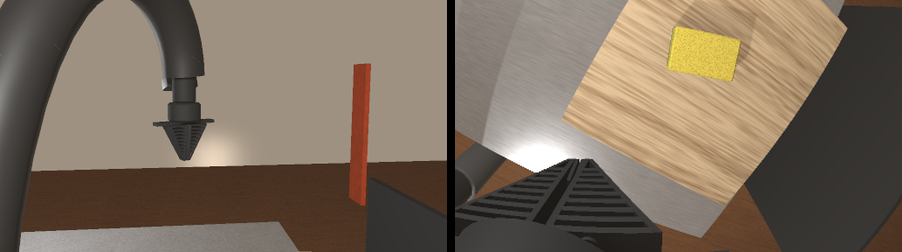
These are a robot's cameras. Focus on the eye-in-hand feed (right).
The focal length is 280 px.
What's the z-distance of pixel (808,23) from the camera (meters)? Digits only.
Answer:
0.439
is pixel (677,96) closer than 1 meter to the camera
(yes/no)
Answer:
Yes
